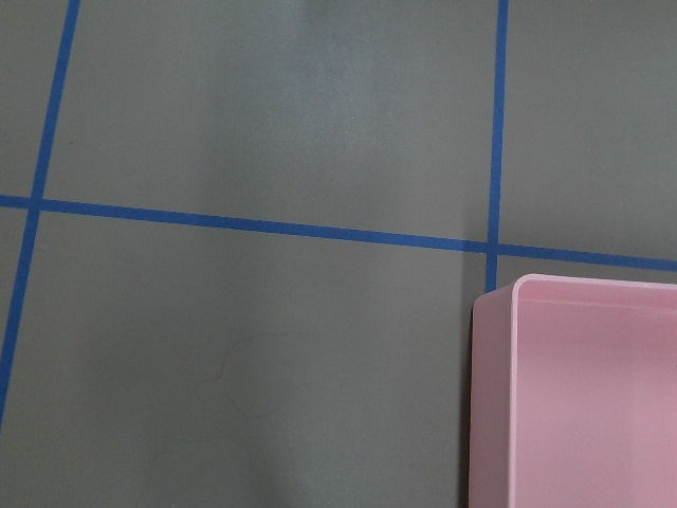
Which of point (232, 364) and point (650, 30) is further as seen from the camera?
point (650, 30)

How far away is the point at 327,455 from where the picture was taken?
410 mm

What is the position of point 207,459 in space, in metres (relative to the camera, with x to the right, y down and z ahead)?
(-0.108, 0.170, 0.402)

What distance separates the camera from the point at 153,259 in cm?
41.9

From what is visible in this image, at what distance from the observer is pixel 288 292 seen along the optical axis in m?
0.42

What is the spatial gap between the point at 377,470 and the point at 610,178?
0.34 metres

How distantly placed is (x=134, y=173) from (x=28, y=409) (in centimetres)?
21.2

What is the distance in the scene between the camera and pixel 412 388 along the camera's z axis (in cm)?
42.2

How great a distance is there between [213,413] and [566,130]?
1.350 ft

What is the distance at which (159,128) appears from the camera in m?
0.43

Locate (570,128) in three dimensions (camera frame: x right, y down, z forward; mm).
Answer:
(220, -118, 467)

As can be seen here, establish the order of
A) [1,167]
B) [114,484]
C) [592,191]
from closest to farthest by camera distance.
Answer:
[114,484]
[1,167]
[592,191]

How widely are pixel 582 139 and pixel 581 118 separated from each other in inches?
0.83

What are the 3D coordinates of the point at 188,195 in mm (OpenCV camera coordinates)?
(-132, -50, 429)

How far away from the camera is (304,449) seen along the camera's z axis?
1.343 feet

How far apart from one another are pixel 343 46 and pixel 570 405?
38.6 cm

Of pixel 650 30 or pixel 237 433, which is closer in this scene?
pixel 237 433

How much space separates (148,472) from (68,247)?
7.83 inches

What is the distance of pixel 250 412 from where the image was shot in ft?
1.34

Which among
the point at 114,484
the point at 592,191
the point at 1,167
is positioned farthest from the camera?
the point at 592,191

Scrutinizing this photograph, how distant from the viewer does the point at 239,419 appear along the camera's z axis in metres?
0.41

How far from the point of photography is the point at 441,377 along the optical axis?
1.396ft

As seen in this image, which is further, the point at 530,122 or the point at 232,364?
the point at 530,122
